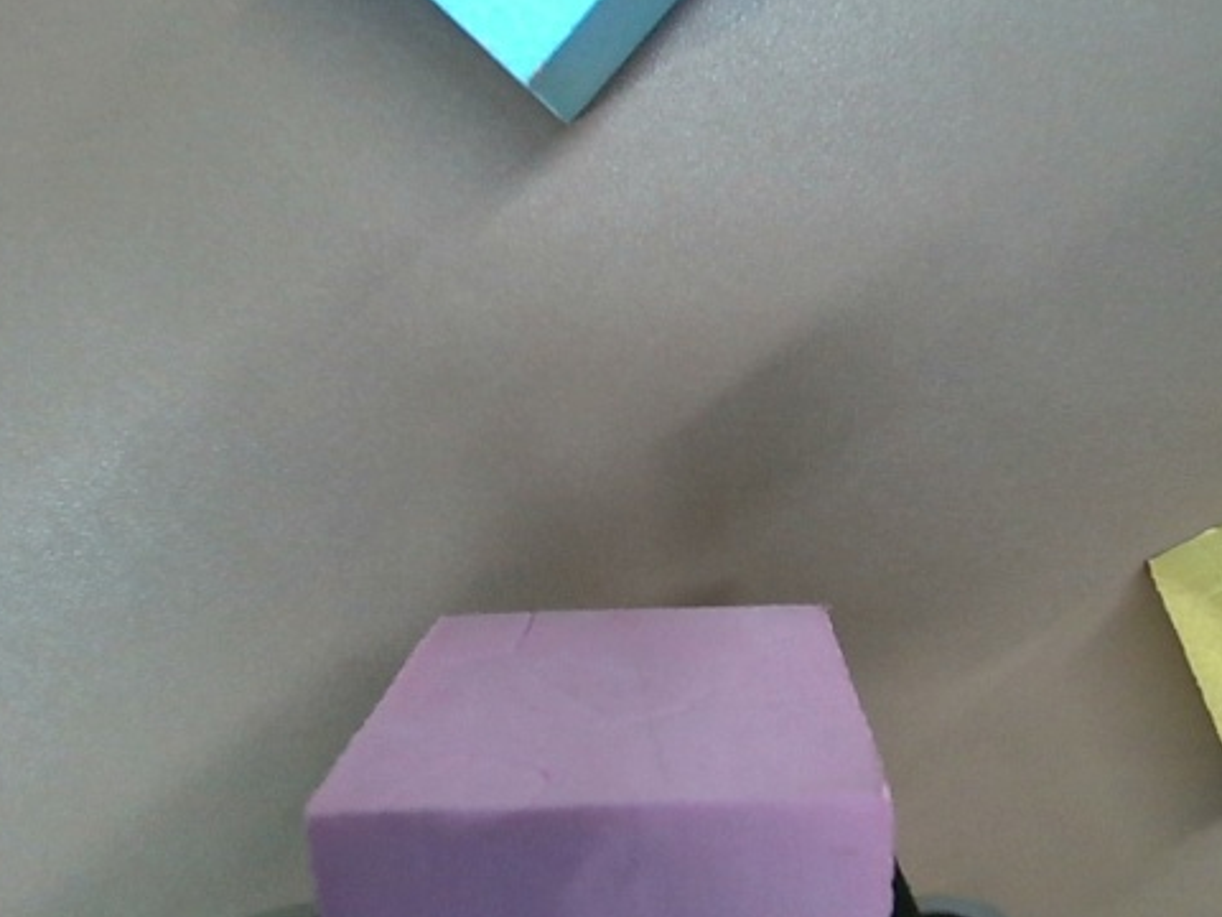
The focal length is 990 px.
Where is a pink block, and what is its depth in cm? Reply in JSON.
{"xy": [602, 831], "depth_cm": 10.4}
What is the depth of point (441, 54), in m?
0.19
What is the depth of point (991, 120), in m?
0.19
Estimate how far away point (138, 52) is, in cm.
18.5
